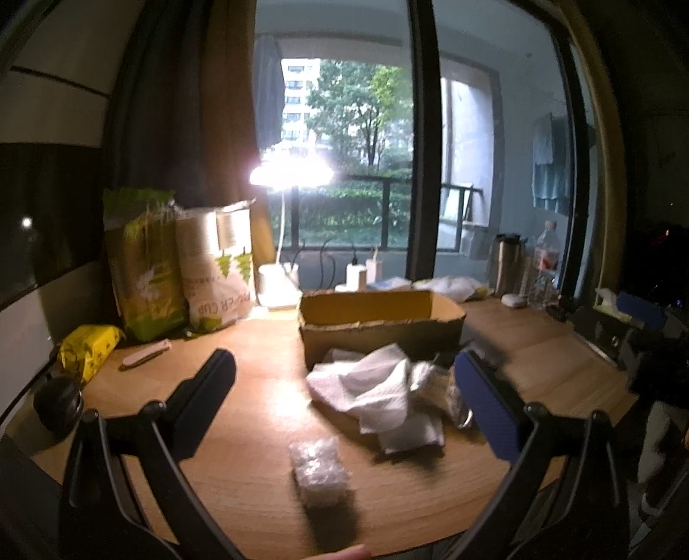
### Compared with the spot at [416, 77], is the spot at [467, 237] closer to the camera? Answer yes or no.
no

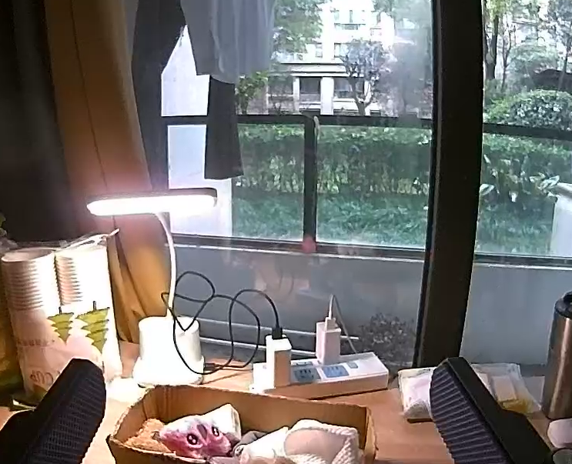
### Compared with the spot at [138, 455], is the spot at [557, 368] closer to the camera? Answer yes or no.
no

